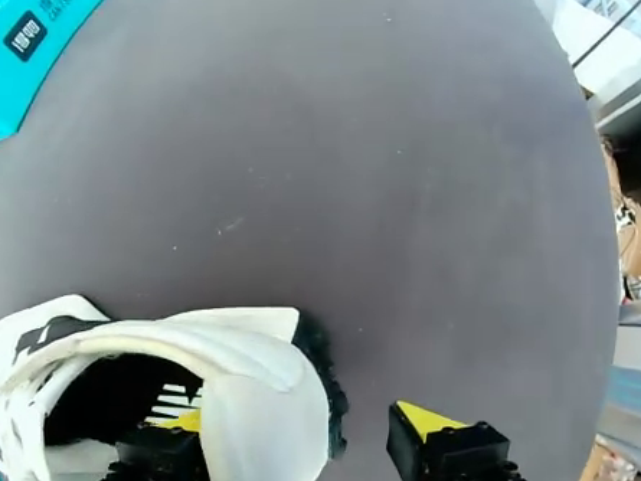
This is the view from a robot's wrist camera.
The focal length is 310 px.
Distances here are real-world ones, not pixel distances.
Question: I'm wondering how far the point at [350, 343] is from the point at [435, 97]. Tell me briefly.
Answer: Around 194 mm.

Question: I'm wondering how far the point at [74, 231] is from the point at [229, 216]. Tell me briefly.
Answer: Around 131 mm.

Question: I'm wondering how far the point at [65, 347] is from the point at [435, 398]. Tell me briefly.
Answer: Around 200 mm.

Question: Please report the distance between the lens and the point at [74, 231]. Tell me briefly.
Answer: 177 mm from the camera.

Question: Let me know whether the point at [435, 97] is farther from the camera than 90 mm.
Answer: Yep.

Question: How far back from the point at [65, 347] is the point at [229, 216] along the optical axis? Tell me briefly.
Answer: The gap is 102 mm.

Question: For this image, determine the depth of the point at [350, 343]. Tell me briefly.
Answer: The depth is 169 mm.

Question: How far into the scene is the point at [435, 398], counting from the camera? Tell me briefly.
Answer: Its depth is about 163 mm.

